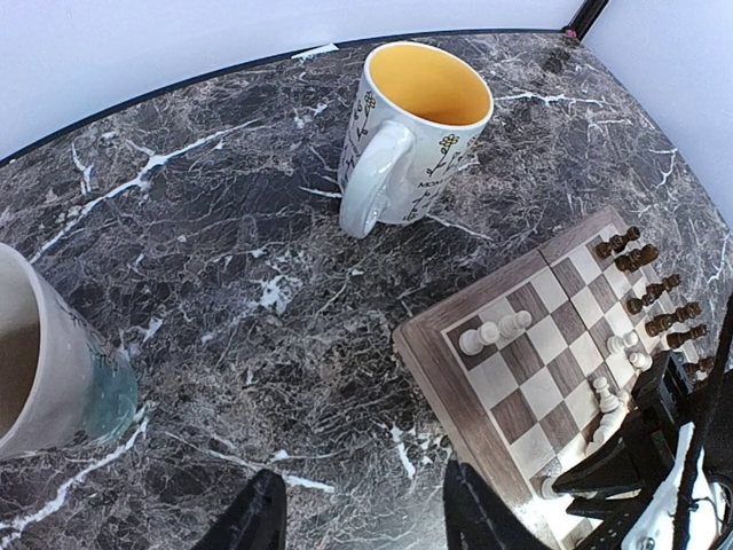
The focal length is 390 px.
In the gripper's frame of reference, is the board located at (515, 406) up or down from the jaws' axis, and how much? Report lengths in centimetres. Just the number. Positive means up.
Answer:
-9.8
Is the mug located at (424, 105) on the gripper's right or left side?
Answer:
right
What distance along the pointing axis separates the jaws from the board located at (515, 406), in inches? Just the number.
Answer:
5.1
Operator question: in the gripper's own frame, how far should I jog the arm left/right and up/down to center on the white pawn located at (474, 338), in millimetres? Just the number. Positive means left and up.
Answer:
(-74, -52)
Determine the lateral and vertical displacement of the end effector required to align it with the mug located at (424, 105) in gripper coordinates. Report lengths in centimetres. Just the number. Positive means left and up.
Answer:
(-4.7, 9.3)
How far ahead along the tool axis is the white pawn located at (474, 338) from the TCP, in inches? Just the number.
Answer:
5.9
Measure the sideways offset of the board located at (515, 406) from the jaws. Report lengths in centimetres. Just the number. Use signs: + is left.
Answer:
-10.8
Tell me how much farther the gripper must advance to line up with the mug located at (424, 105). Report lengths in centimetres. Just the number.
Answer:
24.0
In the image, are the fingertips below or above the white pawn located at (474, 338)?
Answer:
below
